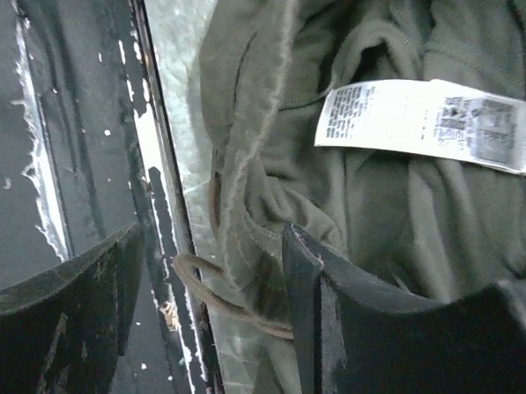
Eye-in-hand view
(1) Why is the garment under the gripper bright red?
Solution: The garment isn't bright red; it's a dull grey-green.
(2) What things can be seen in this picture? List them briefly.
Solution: grey-green garment, cord, white label, black gripper fingers, worn dark surface
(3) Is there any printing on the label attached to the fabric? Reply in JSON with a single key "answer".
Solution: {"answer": "yes"}
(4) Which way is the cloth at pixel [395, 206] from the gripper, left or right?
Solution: right
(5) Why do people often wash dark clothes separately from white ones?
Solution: Dye from dark clothes can run in the wash and stain the white ones.
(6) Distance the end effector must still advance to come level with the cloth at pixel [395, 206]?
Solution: 1.2 inches
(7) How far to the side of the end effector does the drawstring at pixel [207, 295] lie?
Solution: 0.2 inches left
